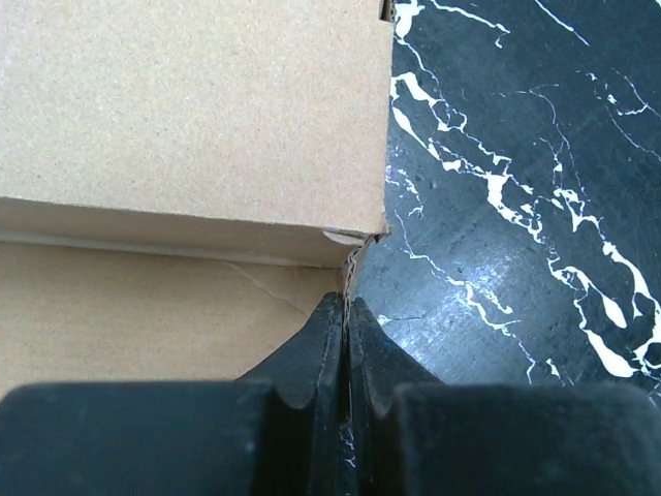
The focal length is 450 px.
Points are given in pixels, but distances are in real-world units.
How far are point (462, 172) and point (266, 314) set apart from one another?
0.099 metres

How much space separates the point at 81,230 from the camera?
0.142 m

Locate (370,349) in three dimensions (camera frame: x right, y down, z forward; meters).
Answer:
(0.009, 0.022, 0.095)

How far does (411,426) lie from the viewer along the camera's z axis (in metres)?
0.032

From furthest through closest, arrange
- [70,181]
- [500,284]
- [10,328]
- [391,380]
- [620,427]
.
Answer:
[500,284] → [10,328] → [70,181] → [391,380] → [620,427]

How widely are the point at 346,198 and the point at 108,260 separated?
99 millimetres

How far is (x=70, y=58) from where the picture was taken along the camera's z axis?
0.112 m

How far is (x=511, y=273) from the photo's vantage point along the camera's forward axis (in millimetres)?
180

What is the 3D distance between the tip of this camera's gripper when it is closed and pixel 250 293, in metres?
0.038

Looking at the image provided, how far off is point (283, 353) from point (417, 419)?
0.065 m

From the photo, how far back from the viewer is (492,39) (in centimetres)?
19.6

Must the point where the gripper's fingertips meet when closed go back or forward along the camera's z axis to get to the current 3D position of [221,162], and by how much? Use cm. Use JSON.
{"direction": "back", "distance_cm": 3.8}

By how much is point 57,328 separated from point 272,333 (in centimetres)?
7.3

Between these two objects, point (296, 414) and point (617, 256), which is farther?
point (617, 256)

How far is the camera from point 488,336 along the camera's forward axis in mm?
176

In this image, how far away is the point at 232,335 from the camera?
0.531ft

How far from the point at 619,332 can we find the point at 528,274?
0.047 meters

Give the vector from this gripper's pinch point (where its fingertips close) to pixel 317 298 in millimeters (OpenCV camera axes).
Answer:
(-10, 0, 18)

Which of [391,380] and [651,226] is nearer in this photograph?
[391,380]

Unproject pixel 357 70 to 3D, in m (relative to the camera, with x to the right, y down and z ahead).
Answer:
(0.007, -0.047, 0.119)

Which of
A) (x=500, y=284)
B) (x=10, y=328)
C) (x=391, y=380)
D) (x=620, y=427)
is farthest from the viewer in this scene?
(x=500, y=284)

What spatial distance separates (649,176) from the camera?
0.632 feet

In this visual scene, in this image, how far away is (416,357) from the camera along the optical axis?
6.78 inches

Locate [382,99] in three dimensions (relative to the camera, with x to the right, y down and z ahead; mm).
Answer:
(14, -39, 118)

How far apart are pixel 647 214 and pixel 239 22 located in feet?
0.606

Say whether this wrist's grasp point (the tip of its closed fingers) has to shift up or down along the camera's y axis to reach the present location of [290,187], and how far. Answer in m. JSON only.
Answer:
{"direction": "up", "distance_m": 0.034}

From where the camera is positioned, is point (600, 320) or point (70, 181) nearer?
point (70, 181)
